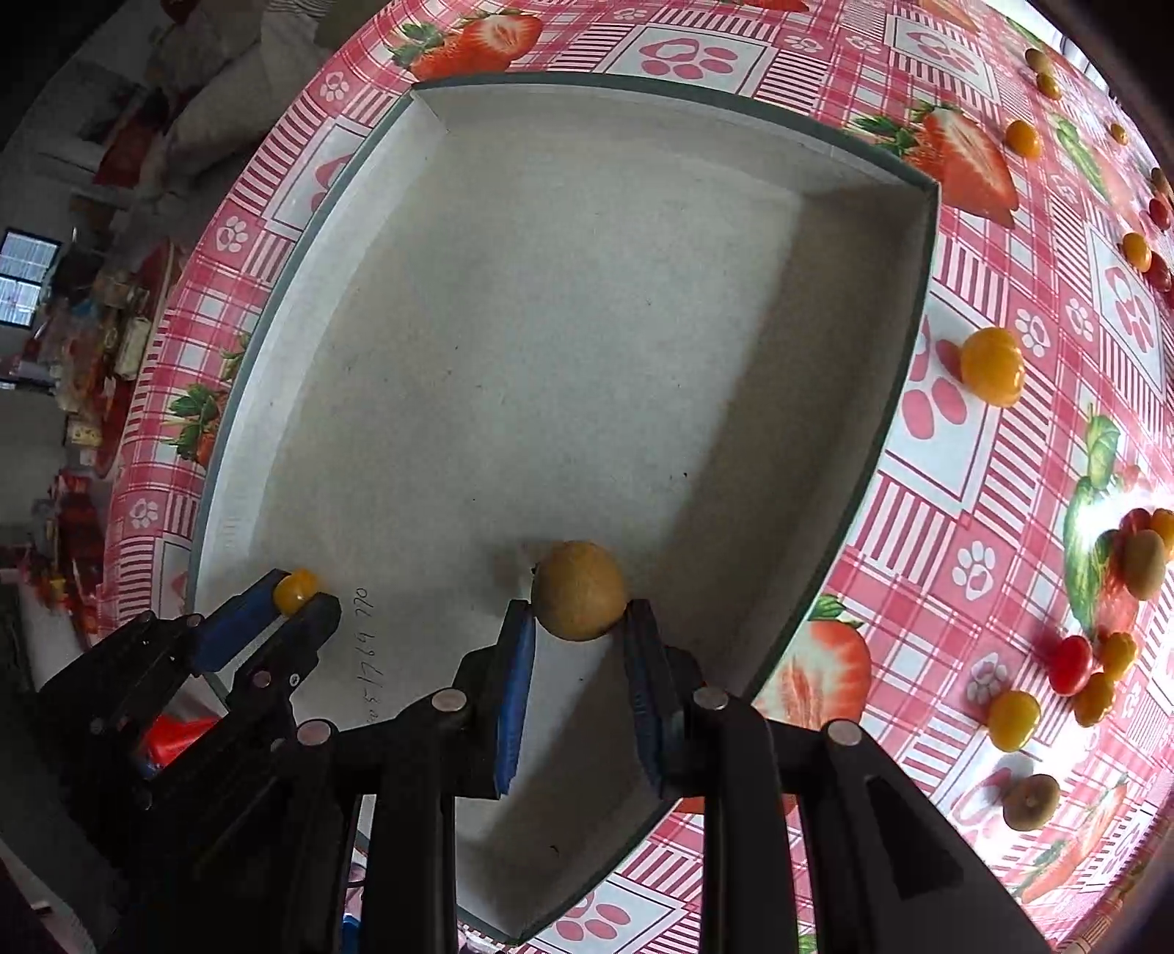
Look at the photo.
Q1. Guess how far the brown fruit near (577, 594) is from the lens.
(A) 35 mm
(B) 110 mm
(C) 62 mm
A1. (B) 110 mm

Q2. the brown fruit near (577, 594), width
Answer in millimeters.
A2. 24 mm

